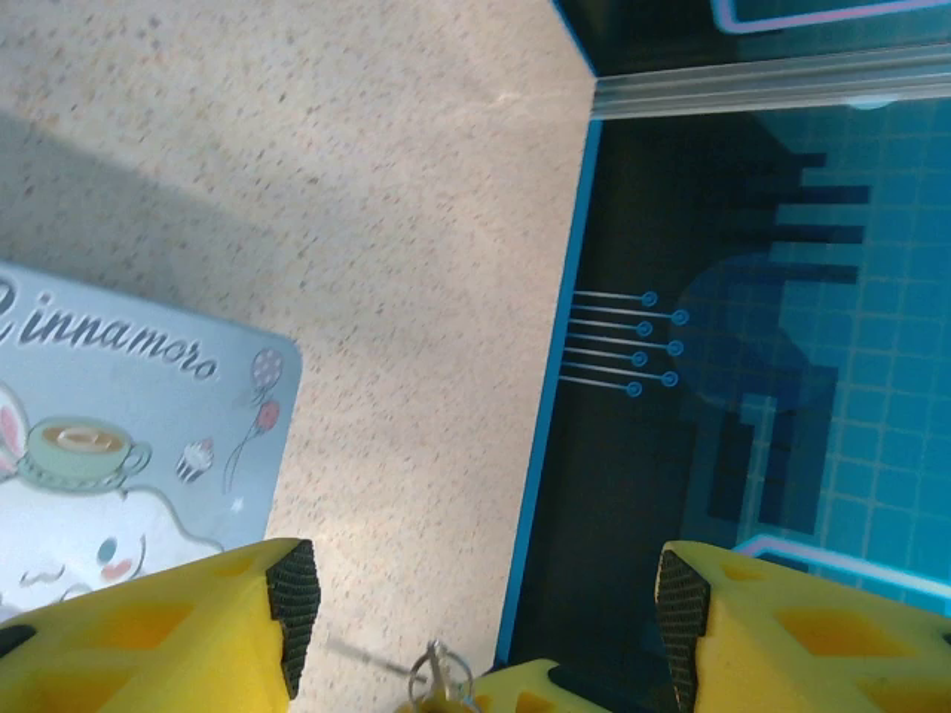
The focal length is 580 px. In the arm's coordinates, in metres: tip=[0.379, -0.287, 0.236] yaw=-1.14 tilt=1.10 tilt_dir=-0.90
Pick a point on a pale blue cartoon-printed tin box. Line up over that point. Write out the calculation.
Pale blue cartoon-printed tin box: pixel (146, 412)
Where the gripper would land: (26, 414)
Offset right in the picture ≈ 0.033 m
Offset up in the picture ≈ -0.010 m
Picture right, in the arm's axes = (cos(yaw), sin(yaw)) = (cos(-1.14), sin(-1.14)) = (0.418, -0.909)
Picture up, in the arm's axes = (-sin(yaw), cos(yaw)) = (0.909, 0.418)
Move = offset right × picture right + offset up × picture up = 0.033 × (0.418, -0.909) + (-0.010) × (0.909, 0.418) = (0.005, -0.034) m
Goal = tip + move = (0.379, -0.287) + (0.005, -0.034) = (0.384, -0.321) m
Distance to move = √(0.005² + (-0.034)²) = 0.034 m
Lined up before moving (within 0.02 m)? 0.034 ≥ 0.02, so no
